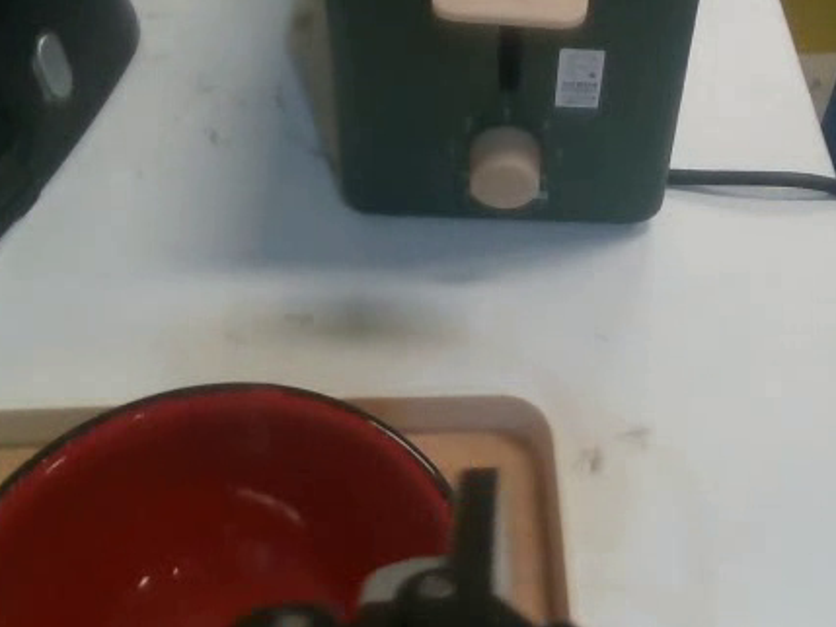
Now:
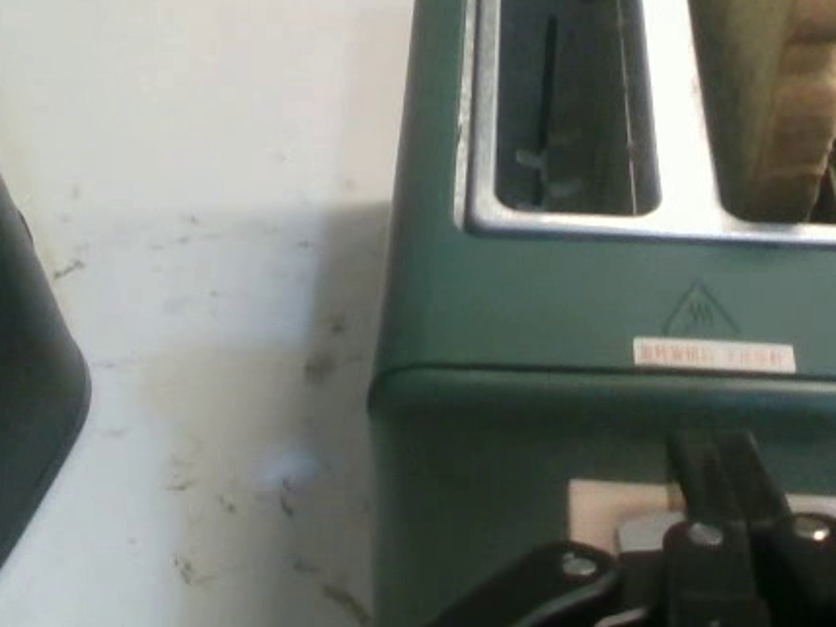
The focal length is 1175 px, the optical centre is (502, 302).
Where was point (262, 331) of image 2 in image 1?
out of view
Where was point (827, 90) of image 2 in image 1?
out of view
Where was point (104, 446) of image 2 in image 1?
[150, 64]
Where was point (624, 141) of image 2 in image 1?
out of view
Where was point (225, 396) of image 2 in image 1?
[235, 36]
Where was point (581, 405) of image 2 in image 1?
out of view
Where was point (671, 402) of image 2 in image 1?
out of view
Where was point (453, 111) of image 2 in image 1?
out of view
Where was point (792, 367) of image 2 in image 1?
out of view
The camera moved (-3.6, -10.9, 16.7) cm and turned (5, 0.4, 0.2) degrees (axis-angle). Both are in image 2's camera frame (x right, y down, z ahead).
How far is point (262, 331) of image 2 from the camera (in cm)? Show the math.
Match in image 1: out of view, so can't triangulate
Depth by eye ≈ 42.7 cm
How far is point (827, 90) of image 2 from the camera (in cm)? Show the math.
Match in image 1: out of view, so can't triangulate
Depth by eye ≈ 24.7 cm
